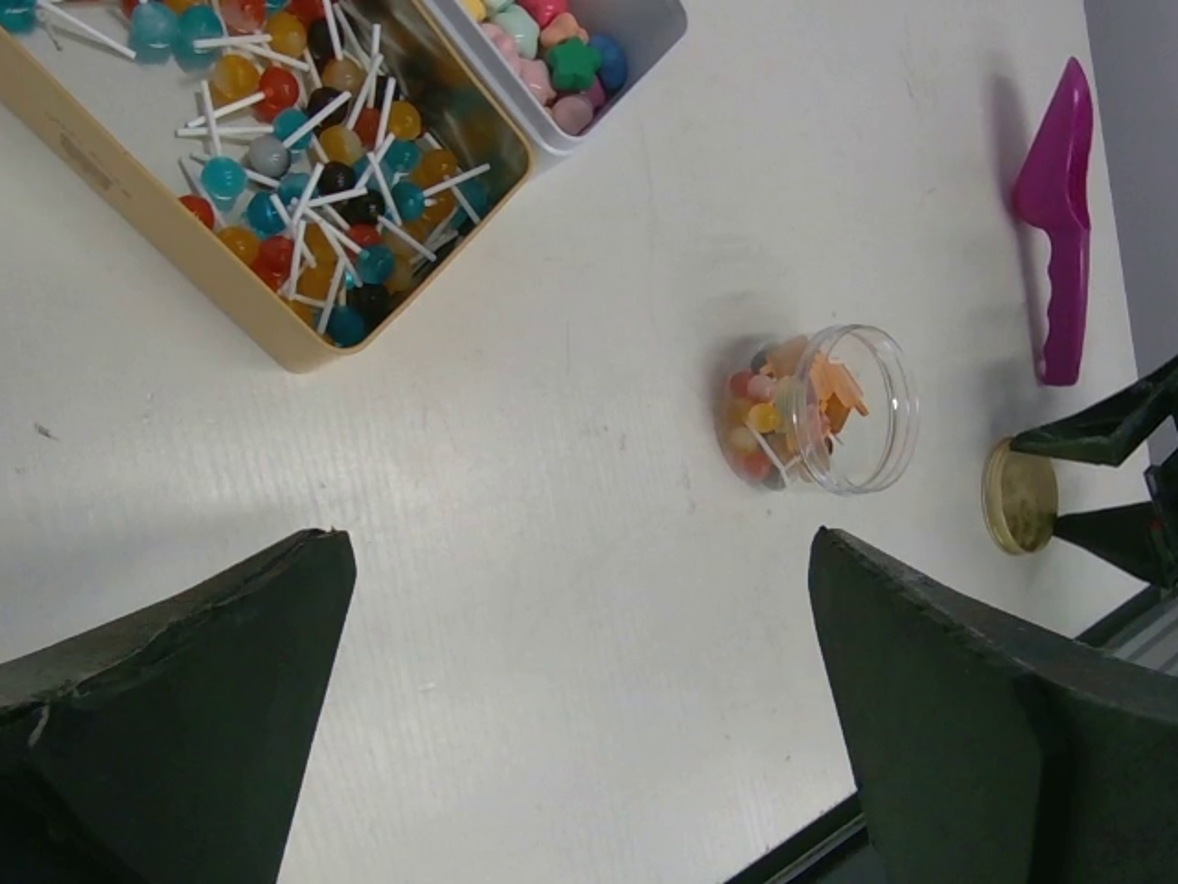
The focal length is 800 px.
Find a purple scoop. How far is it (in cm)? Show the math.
Position in the image: (1051, 179)
Opposite edges: (1048, 383), (1054, 96)
Size in the image = sqrt((1054 - 1048)^2 + (383 - 96)^2) = 287 px
Real size ≈ 20.2 cm
Distance from the camera = focal length * real size / size in the image = 800 * 20.2 / 287 = 56.3 cm
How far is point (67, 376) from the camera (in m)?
0.252
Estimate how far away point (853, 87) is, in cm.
48.7
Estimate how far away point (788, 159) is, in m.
0.451
